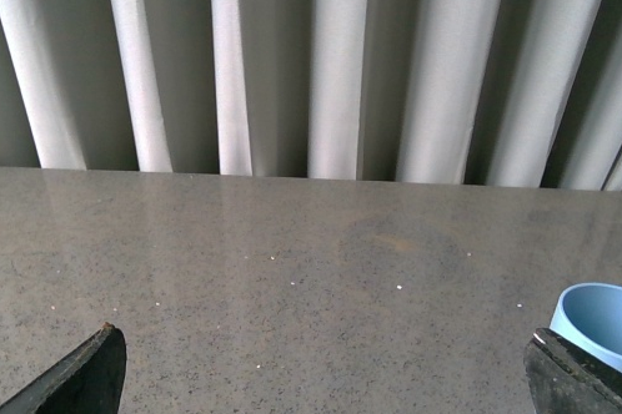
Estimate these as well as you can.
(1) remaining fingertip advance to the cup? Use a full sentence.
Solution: In the gripper's forward direction, the gap from the tips to the cup measures 19.7 centimeters.
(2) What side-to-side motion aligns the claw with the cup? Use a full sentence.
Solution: To be in line with the cup, the fingertips should slide 21.5 centimeters to the right.
